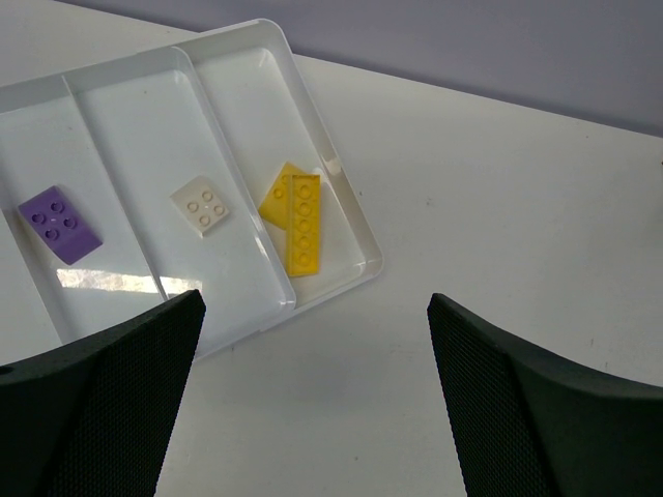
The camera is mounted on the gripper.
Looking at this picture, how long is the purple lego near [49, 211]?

6.1 cm

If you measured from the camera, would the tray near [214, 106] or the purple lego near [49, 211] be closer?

the purple lego

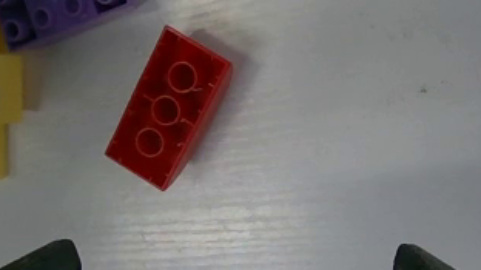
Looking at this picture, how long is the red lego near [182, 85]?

6.3 cm

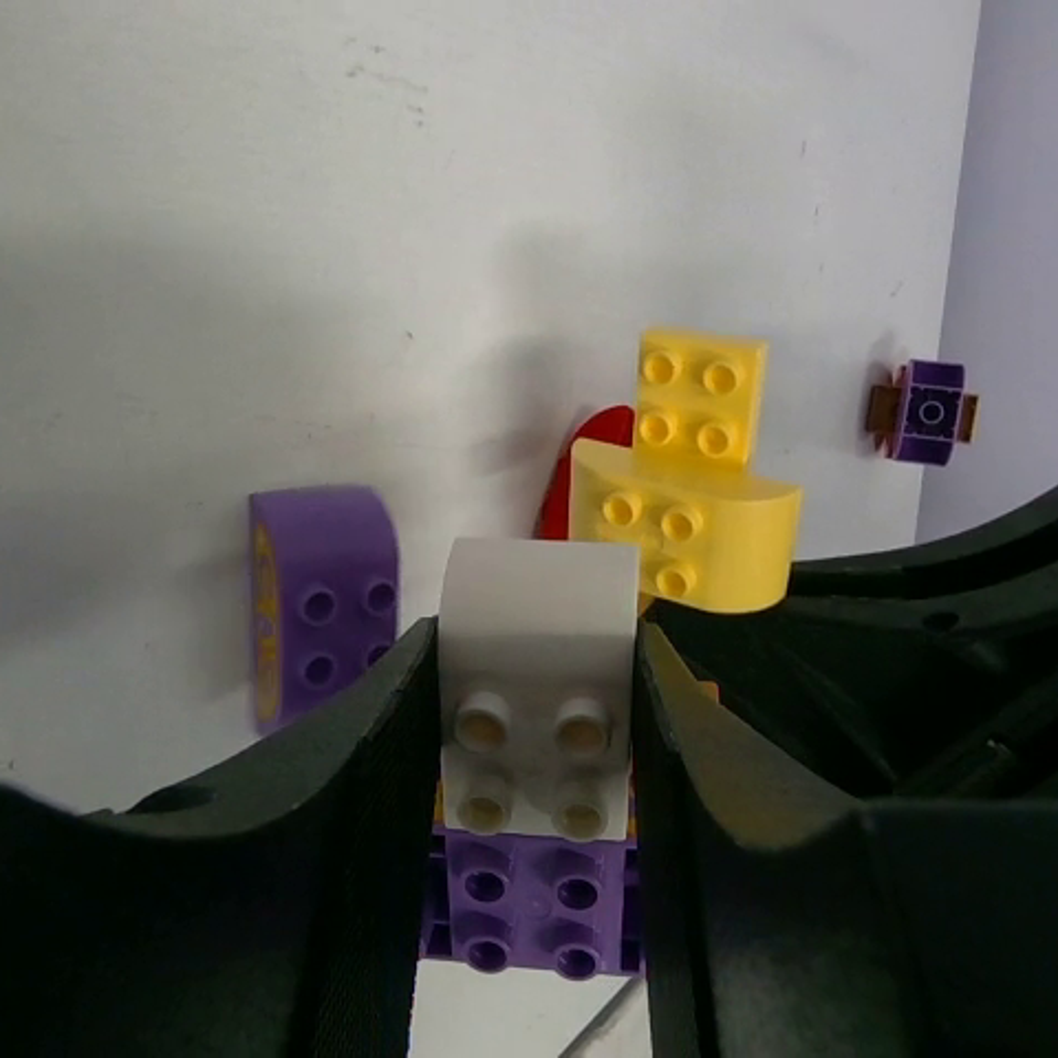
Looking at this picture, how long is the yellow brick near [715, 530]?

5.6 cm

